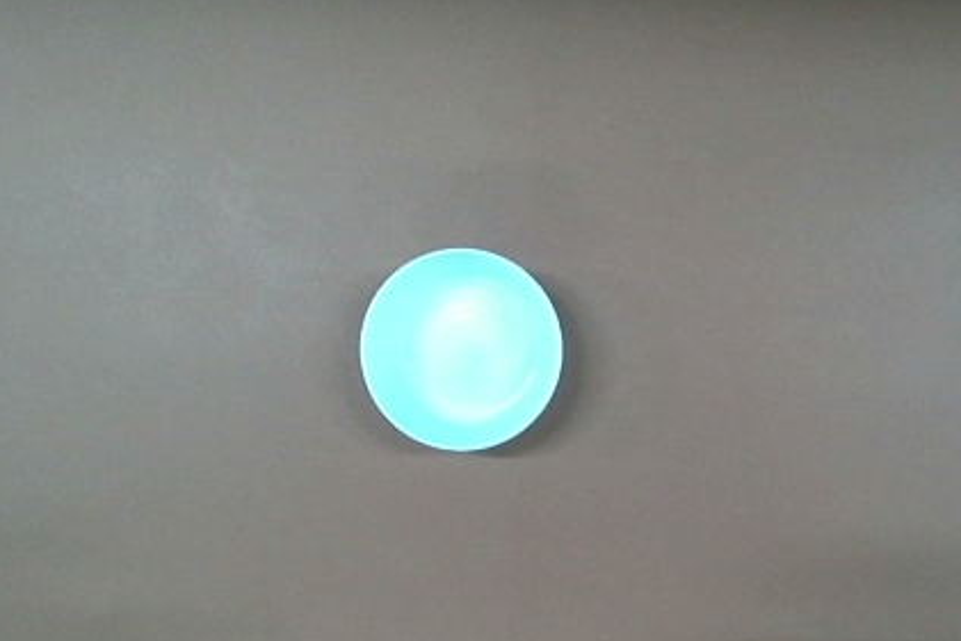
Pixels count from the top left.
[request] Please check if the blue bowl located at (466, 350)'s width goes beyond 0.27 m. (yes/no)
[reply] no
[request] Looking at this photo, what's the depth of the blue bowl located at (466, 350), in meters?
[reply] 0.563 m
